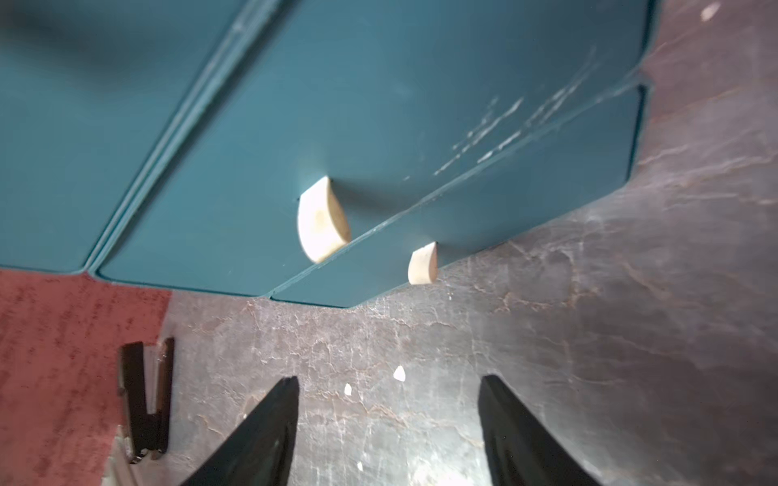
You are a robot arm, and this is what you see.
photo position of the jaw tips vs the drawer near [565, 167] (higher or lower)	Lower
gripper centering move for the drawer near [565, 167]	Right by 7.0 centimeters, up by 6.3 centimeters
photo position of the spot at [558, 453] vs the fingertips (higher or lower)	Lower
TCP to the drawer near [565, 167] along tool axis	4.4 centimeters
